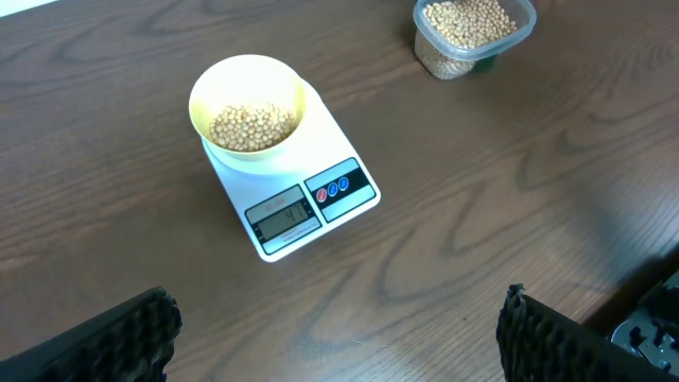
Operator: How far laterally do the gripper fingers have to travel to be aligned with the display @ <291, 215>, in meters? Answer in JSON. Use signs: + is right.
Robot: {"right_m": -0.055}
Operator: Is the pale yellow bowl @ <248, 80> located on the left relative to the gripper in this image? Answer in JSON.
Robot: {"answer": true}
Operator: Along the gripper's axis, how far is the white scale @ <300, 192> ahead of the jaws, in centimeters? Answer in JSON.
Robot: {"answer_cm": 27.1}
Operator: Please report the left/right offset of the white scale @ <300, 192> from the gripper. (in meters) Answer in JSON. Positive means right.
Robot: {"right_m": -0.046}
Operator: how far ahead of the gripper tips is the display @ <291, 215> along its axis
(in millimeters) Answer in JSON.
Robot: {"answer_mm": 252}
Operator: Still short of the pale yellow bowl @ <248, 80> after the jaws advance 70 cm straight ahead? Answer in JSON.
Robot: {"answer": false}
